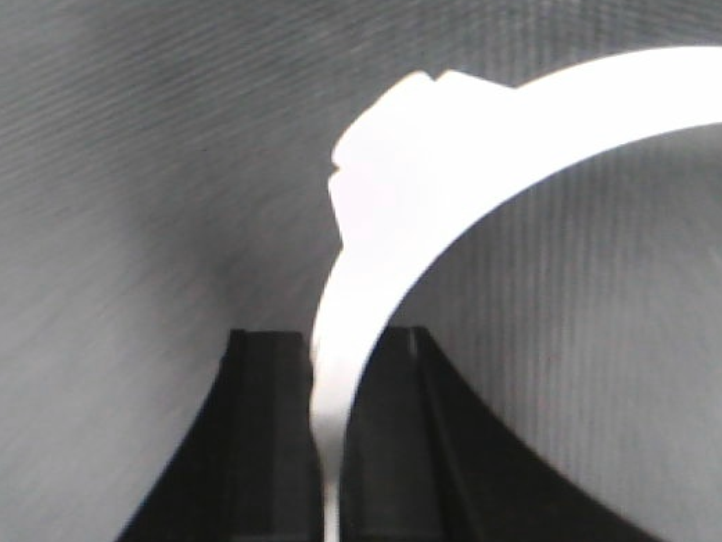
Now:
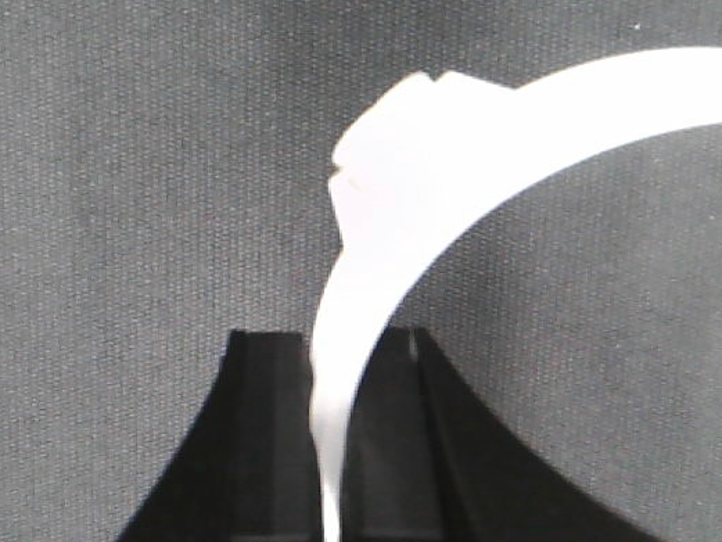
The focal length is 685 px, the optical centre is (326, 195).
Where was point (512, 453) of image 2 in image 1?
on the gripper
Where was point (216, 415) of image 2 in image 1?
on the gripper
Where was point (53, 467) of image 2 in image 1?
out of view
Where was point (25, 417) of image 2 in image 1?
out of view
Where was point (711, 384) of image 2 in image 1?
[708, 470]
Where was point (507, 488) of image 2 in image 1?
on the gripper
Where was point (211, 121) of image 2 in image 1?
out of view
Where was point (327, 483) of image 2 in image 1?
moved
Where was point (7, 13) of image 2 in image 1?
out of view
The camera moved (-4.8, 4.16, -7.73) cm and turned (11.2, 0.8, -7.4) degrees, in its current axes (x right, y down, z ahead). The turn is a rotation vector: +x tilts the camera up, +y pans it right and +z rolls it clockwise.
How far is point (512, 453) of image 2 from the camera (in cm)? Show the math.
Match in image 1: it moves with the camera, so can't triangulate
Depth ~ 8.2 cm
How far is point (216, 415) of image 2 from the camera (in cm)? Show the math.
Match in image 1: it moves with the camera, so can't triangulate
Depth ~ 9.4 cm
